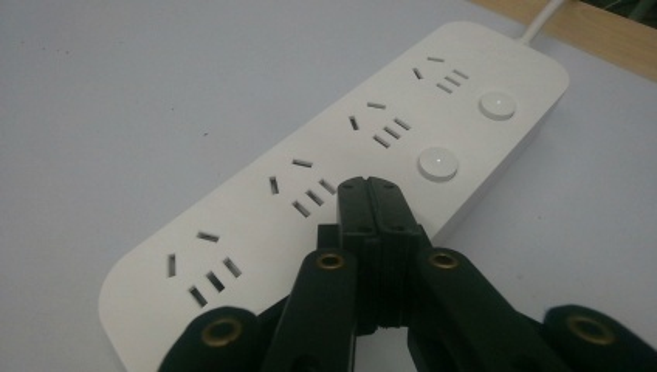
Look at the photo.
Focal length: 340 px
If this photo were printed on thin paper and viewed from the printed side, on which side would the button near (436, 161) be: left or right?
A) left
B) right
B
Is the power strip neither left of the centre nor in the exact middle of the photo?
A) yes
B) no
A
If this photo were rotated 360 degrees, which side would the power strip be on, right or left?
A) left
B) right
B
